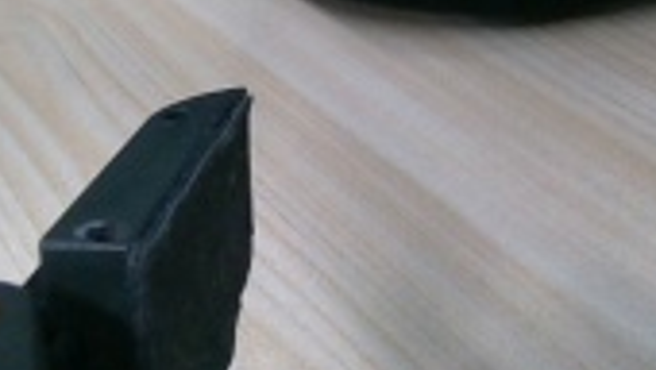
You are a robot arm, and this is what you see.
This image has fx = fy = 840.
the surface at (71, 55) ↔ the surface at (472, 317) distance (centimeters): 11.7
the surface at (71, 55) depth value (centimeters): 20.0
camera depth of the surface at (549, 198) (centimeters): 13.9
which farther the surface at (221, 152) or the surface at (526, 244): surface at (526, 244)
